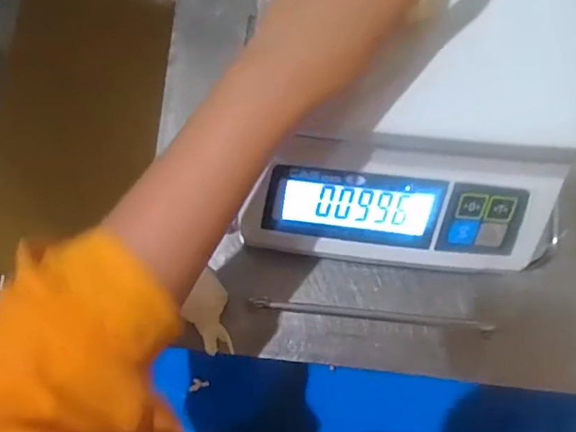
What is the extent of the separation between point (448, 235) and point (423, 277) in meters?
0.059

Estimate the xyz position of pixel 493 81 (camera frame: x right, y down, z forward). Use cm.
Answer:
(14.8, -9.6, 42.5)

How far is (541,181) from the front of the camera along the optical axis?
0.422 meters

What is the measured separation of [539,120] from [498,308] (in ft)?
0.558

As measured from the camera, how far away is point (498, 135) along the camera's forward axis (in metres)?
0.410

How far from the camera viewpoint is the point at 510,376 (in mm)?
469

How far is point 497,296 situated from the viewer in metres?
0.487

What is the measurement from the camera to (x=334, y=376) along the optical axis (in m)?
0.654

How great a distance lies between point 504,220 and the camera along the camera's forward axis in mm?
436

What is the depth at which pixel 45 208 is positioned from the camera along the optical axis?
758 mm

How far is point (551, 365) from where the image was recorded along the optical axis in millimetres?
481

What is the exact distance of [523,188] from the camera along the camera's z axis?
0.425 metres

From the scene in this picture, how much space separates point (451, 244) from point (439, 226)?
0.84 inches

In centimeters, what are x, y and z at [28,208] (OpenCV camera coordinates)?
(-37.5, -1.0, 72.3)

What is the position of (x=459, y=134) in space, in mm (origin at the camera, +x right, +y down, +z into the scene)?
(124, -57, 419)

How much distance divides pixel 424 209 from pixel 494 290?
118 mm

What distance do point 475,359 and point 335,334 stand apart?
0.403 feet
